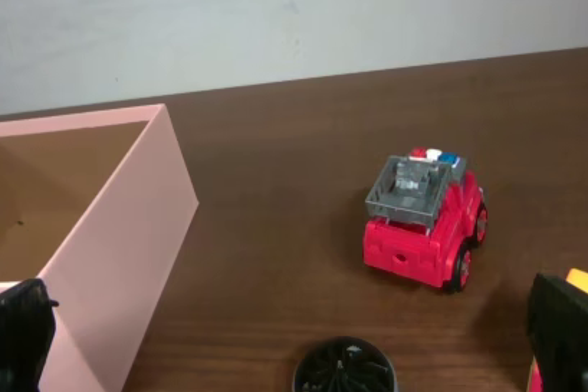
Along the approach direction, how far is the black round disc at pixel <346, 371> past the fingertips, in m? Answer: about 0.093 m
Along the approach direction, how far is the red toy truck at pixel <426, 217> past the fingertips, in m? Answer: about 0.138 m
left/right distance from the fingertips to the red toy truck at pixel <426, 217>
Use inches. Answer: right by 3.1 in
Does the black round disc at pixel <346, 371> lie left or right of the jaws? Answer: right
